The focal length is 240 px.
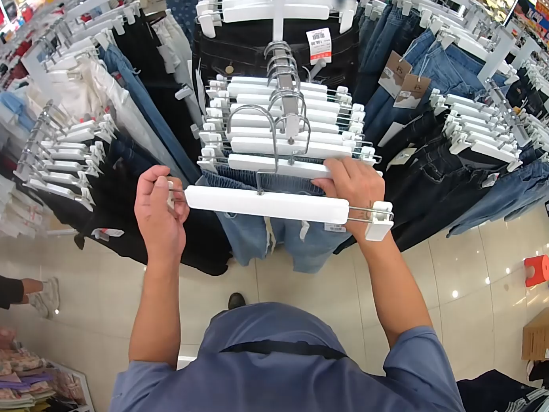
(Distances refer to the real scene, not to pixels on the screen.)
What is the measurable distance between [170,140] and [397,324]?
2.494 ft

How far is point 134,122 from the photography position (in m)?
0.512

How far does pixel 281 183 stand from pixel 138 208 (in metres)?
0.239

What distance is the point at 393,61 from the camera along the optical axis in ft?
1.726

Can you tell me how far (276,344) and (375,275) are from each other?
19.4cm

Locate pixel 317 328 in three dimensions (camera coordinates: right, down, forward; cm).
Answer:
(8.1, 23.7, 42.0)

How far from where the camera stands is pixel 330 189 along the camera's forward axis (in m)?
0.362

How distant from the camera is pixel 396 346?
1.016 feet

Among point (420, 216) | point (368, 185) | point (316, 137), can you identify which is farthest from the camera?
point (420, 216)

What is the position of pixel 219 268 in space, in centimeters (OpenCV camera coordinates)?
(-31.3, 34.7, 130.8)

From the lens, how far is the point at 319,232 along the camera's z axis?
562 mm

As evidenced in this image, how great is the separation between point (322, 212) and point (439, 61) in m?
0.536

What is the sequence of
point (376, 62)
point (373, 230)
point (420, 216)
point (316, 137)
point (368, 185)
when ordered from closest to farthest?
point (373, 230) < point (368, 185) < point (316, 137) < point (376, 62) < point (420, 216)

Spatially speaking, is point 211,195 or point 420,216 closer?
point 211,195

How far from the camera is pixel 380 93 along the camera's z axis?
2.107 feet

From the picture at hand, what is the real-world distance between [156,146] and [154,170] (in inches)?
15.92

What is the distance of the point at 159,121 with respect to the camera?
631 millimetres

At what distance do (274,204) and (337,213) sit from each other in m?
0.072

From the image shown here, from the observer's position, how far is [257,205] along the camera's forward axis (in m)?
0.275

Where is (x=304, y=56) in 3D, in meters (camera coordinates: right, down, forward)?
(0.058, -0.308, 0.429)

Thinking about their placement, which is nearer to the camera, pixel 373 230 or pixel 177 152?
pixel 373 230

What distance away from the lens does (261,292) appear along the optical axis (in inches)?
54.51
